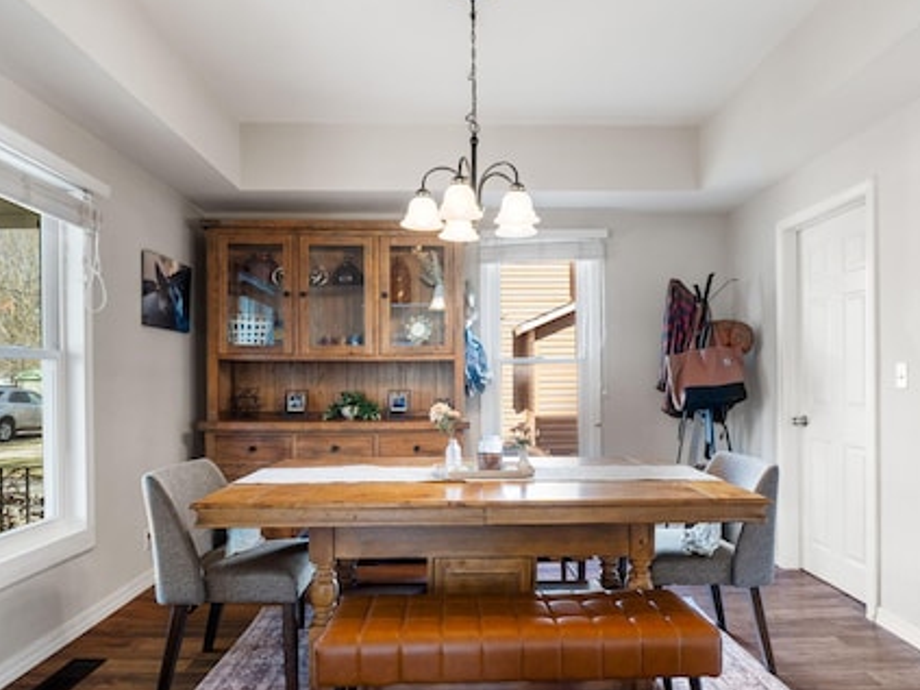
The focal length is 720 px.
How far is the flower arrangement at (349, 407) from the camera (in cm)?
460.9
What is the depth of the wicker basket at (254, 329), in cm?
453.1
